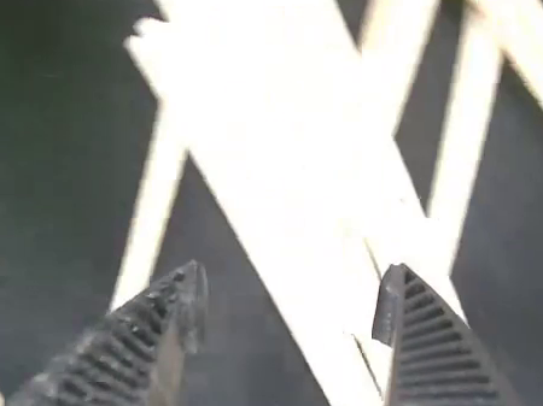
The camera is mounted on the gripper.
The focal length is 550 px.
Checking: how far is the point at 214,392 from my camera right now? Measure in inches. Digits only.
7

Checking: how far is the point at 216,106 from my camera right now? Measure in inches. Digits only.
7

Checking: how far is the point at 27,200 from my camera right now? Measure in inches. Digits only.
7

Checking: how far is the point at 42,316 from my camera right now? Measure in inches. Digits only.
7

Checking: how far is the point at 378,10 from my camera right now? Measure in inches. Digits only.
7

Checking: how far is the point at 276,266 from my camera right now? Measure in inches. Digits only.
7

